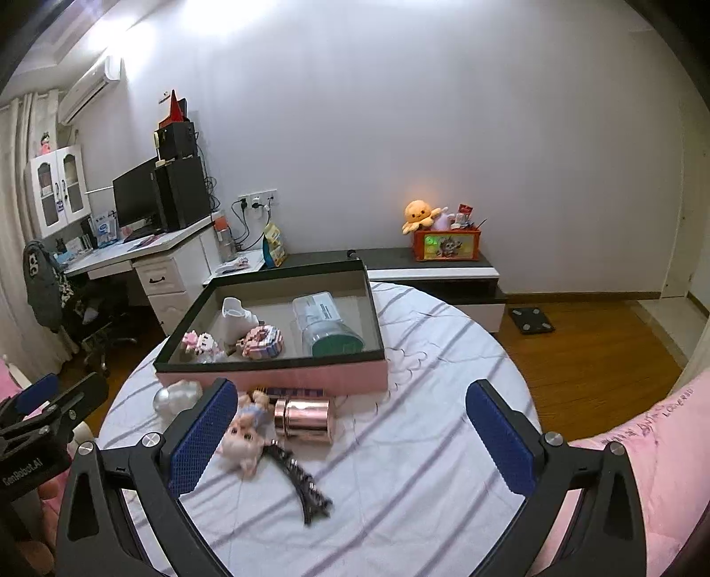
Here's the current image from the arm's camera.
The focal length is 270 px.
From the camera, pixel (278, 399) is more distant than pixel (450, 473) by 2 inches.
The photo places pixel (140, 292) at a depth of 73 inches.
Pixel (446, 348) has a depth from the camera of 13 inches.
